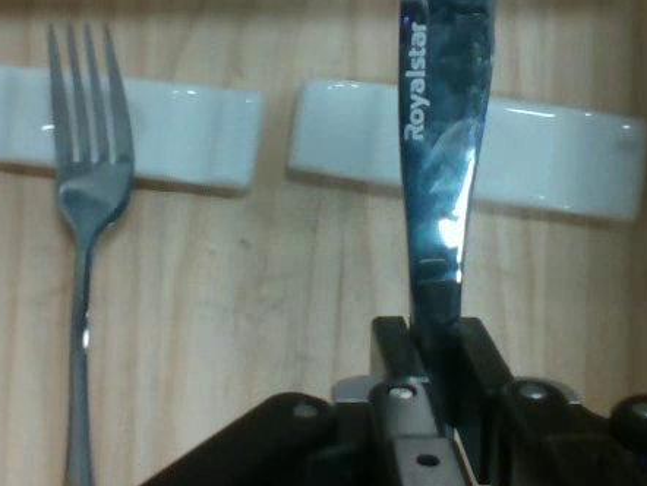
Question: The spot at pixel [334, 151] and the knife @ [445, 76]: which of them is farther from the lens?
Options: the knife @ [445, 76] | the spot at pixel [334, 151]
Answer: the spot at pixel [334, 151]

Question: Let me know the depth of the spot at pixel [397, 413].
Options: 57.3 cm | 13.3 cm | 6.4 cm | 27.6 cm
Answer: 13.3 cm

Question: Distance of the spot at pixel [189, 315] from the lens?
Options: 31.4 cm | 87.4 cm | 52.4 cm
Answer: 31.4 cm

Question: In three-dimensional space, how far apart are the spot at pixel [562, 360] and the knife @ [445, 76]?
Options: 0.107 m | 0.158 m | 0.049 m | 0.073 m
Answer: 0.158 m

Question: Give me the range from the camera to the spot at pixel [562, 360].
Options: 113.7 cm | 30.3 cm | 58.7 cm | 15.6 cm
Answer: 30.3 cm

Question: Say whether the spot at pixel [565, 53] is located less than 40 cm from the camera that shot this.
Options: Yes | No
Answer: Yes

